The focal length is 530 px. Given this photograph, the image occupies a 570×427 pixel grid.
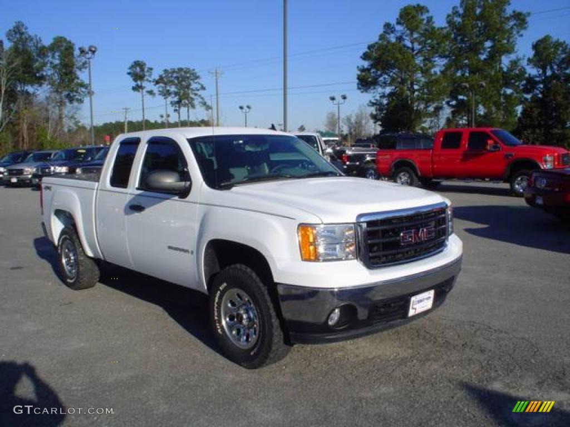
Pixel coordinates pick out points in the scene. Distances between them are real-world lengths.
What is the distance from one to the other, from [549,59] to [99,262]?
53.5 m

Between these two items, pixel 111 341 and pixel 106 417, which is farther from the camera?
pixel 111 341

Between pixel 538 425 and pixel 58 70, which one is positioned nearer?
pixel 538 425

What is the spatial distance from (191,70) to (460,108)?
2682 centimetres

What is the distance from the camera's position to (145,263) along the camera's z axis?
5.18 m

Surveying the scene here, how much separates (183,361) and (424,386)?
190cm

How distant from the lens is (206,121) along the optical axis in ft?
44.1

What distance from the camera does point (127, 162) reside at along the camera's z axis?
5.58 m

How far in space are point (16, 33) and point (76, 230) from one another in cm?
5298

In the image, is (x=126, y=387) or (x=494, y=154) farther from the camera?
(x=494, y=154)

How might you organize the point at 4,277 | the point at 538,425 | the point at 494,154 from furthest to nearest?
the point at 494,154 > the point at 4,277 > the point at 538,425

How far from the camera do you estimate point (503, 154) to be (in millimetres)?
15445

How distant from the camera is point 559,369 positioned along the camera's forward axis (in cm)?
397

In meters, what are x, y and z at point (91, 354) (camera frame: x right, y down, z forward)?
(-1.66, 1.21, 4.51)

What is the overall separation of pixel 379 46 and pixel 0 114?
36.1 m

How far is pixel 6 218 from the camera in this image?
1369 cm

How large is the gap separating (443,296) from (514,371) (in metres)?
0.75

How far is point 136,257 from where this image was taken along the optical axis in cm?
527

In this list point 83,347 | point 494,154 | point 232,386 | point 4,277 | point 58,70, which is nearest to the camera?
point 232,386

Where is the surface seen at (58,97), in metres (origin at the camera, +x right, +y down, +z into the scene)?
(-23.36, -11.95, 54.44)

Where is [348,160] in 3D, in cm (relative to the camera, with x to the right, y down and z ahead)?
(258, -215, 2136)

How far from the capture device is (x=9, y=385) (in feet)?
13.1

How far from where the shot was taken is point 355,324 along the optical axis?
3713 millimetres
